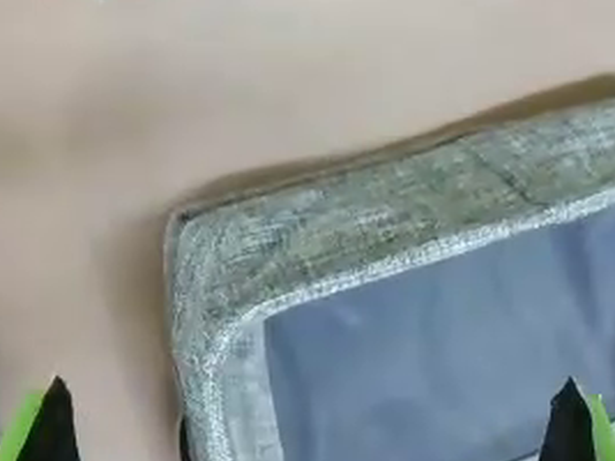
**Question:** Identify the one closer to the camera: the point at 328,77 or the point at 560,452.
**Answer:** The point at 560,452.

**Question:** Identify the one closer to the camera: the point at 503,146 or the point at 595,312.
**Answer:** The point at 503,146.

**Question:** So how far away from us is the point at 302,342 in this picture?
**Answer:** 37.3 cm.

